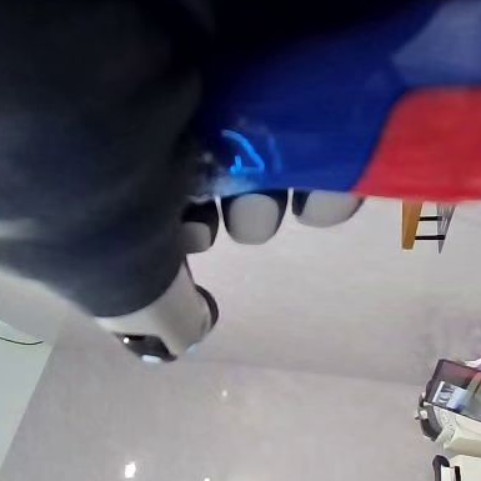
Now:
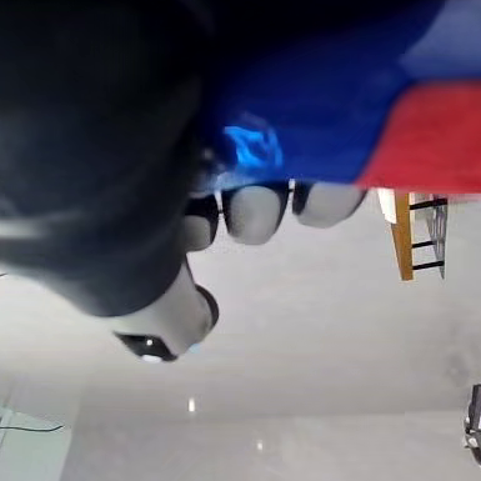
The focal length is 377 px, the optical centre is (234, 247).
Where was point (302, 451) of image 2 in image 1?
[266, 399]
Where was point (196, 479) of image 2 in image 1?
[163, 408]
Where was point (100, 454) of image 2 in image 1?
[75, 372]
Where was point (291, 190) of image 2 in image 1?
on the gripper
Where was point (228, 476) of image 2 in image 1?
[192, 410]
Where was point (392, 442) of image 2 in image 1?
[349, 404]
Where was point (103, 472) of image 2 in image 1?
[75, 389]
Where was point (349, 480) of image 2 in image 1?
[303, 430]
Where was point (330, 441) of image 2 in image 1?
[292, 394]
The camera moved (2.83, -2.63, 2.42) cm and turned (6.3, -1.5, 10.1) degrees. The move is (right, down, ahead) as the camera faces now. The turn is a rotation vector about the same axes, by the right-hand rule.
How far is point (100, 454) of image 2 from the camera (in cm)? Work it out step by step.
Match in image 1: (75, 372)
Lens distortion: small
Without the rotation = (75, 372) rotated by (-6.3, 1.5, -10.1) degrees = (108, 445)
Disparity in y = 445 − 454 = -9 px, too small to triangulate
Depth by eye ≈ 173.8 cm
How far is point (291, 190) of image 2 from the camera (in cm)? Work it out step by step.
Match in image 1: it moves with the camera, so can't triangulate
Depth by eye ≈ 12.5 cm
